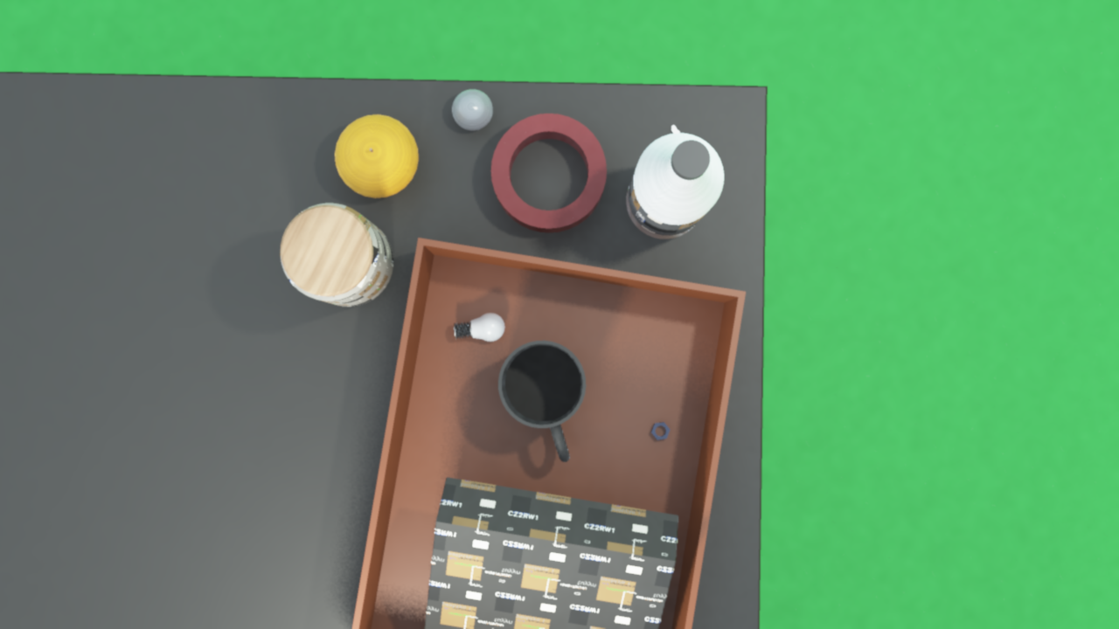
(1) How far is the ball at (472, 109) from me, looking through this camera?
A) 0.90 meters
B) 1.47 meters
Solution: B
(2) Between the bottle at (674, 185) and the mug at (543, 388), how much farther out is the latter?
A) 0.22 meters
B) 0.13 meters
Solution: A
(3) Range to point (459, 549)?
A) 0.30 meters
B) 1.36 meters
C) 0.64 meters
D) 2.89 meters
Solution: B
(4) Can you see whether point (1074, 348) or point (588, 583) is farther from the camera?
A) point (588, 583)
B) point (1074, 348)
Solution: B
